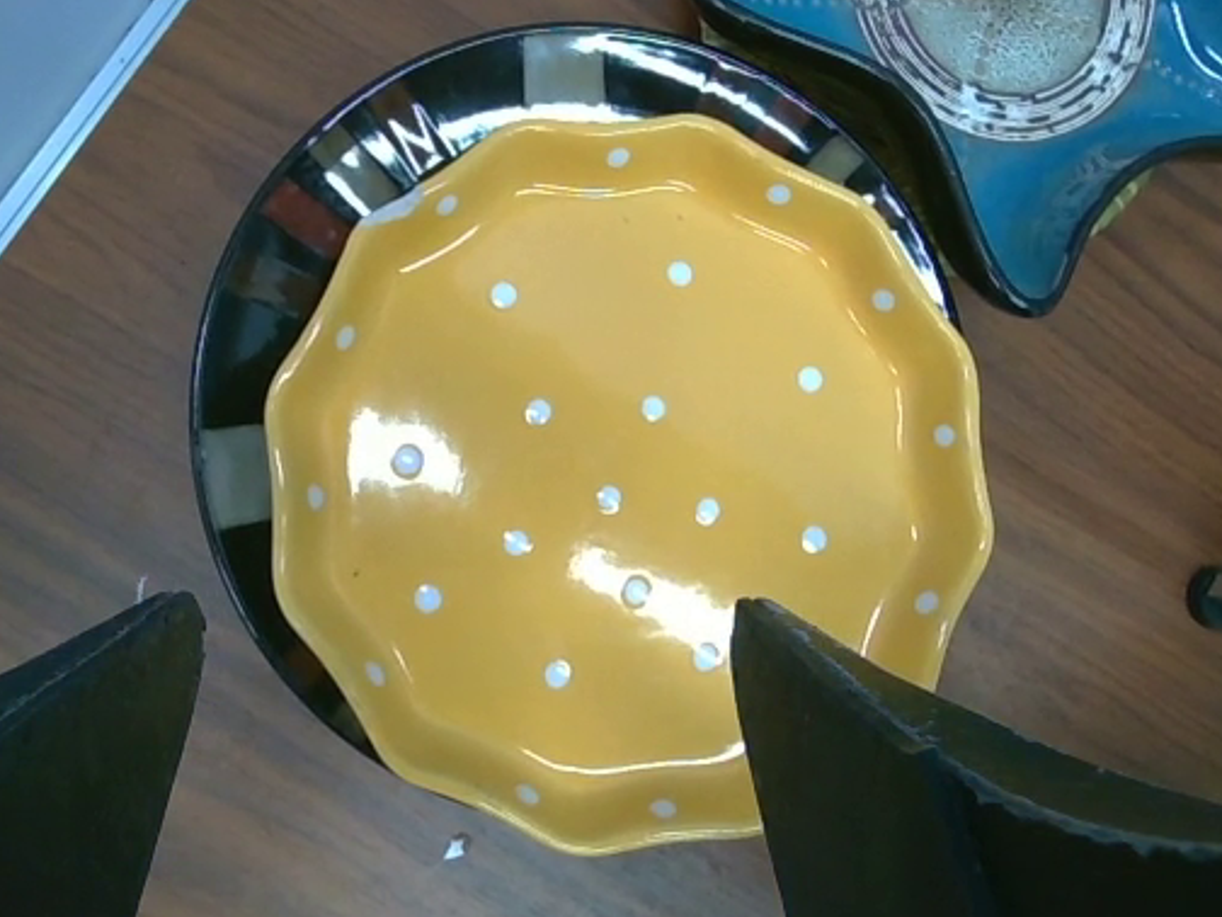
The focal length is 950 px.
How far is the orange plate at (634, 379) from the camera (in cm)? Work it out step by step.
Actual span ≈ 18.9 cm
Opposite edges: (335, 678), (918, 285)
Span in the image = √((918 − 335)² + (678 − 285)²) = 703 px
Distance from the camera = focal length × actual span ÷ span in the image = 950 × 18.9 ÷ 703 = 25.5 cm
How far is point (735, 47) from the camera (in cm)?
27.3
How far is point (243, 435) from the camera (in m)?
0.249
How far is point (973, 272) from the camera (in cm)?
26.6
